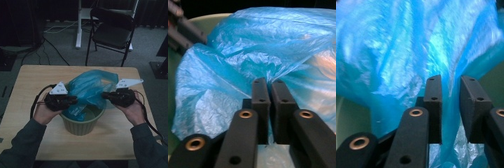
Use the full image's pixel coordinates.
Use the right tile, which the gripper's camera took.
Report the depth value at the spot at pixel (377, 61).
4.6 inches
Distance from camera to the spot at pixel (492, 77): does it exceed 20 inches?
no
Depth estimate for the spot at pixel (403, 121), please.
2.6 inches
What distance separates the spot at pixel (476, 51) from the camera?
4.5 inches
